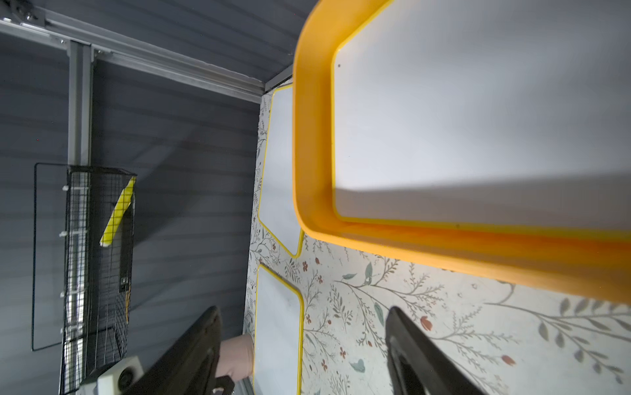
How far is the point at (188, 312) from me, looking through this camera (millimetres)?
611 mm.

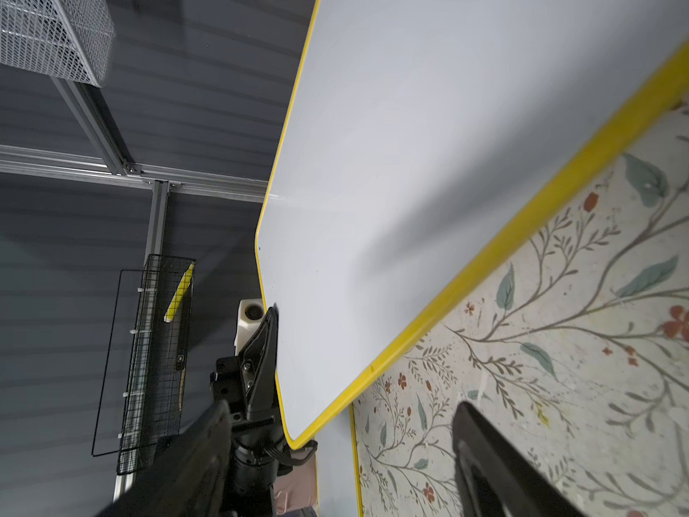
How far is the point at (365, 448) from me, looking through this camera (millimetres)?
414 mm.

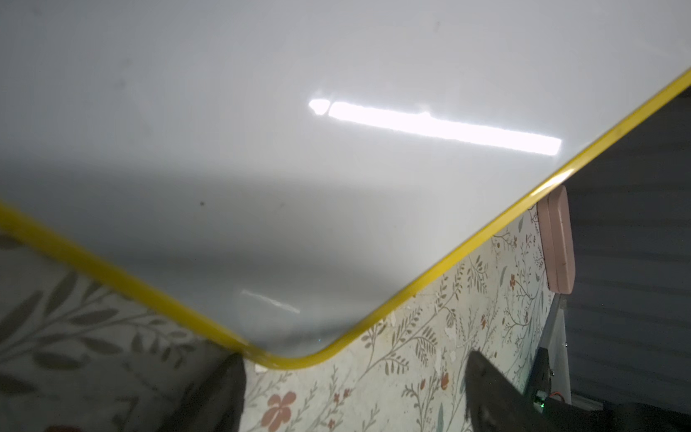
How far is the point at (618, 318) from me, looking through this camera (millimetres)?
519 mm.

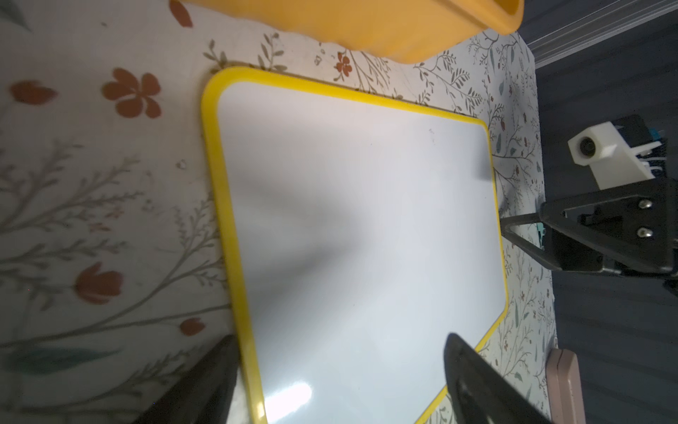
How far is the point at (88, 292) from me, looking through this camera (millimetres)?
73 mm.

